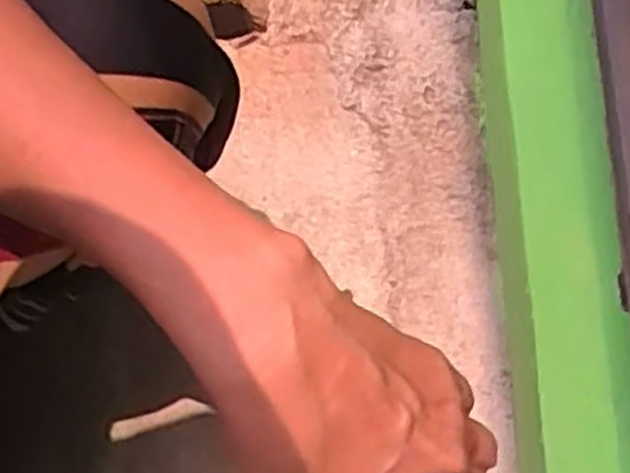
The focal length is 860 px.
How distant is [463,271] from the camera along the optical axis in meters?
0.621

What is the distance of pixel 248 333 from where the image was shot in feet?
0.792

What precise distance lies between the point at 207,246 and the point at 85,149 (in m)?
0.051

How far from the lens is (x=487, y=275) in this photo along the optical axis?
624mm

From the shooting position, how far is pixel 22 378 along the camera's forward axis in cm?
62.4

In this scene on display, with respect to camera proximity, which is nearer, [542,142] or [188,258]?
[188,258]

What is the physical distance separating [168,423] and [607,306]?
1.037 feet

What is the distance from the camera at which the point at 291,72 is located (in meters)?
0.685

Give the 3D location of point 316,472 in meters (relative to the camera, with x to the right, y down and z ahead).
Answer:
(0.000, 0.072, 0.262)

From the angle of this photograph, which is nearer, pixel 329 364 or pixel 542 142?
pixel 329 364

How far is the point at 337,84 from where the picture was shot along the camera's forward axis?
0.677 m

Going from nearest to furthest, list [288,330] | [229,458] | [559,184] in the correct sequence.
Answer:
1. [288,330]
2. [559,184]
3. [229,458]

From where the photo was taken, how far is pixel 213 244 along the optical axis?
25.1 centimetres

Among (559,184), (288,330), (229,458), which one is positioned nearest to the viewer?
(288,330)

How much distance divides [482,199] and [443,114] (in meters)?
0.073

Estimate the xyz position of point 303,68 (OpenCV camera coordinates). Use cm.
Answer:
(-0.9, -13.3, 68.4)

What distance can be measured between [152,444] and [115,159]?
0.407 m

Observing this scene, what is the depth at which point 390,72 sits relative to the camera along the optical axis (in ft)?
2.181

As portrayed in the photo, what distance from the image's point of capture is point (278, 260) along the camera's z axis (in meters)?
0.249

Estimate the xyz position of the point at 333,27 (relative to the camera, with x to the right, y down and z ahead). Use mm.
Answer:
(15, -166, 684)

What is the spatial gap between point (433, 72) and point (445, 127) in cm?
4.4

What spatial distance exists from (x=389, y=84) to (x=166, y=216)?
437 millimetres
